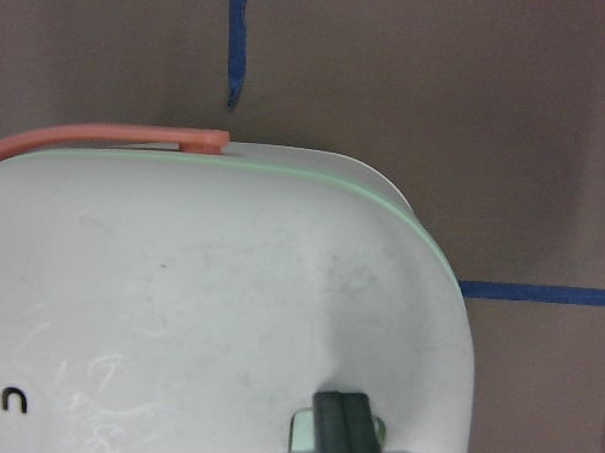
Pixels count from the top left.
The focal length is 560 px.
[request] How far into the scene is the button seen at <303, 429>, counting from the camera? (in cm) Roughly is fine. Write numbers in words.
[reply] fifteen centimetres
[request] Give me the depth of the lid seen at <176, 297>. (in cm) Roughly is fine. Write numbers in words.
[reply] fifteen centimetres
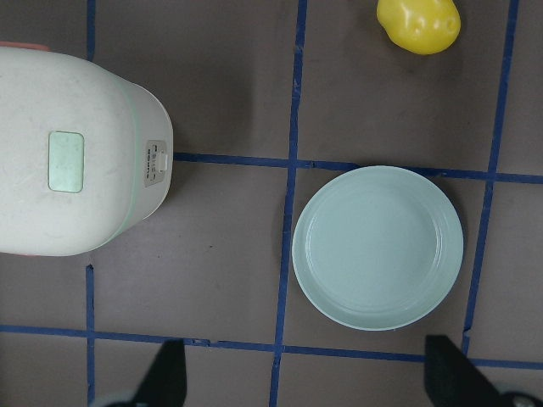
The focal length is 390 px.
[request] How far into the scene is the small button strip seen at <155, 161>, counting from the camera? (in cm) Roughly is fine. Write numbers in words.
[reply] thirty-eight centimetres
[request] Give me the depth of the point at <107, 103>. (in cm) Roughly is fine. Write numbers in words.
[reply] thirty centimetres
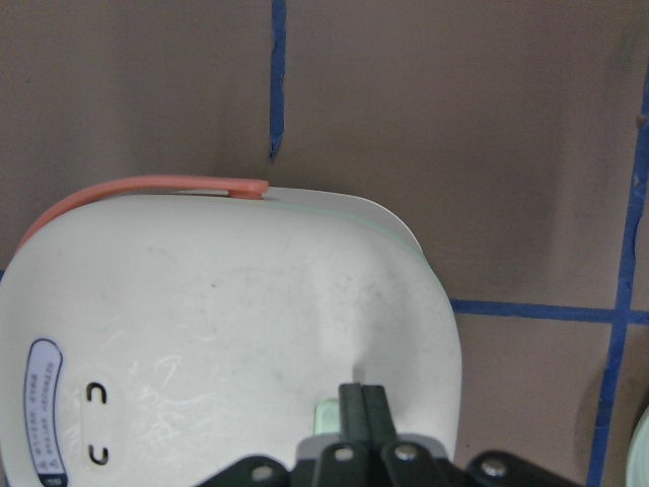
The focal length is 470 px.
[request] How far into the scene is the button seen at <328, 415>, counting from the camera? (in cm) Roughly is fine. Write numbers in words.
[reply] sixteen centimetres
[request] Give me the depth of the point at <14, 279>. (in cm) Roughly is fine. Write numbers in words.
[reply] eighteen centimetres
